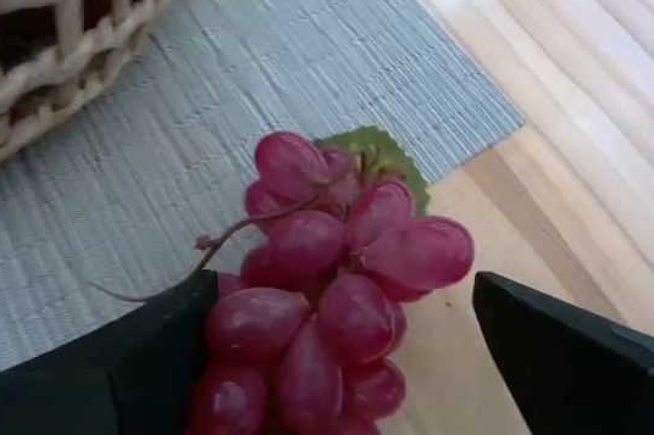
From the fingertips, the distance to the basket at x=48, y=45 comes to 4.3 inches.
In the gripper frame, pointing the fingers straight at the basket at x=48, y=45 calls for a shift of 3.4 inches to the left and 2.5 inches up.
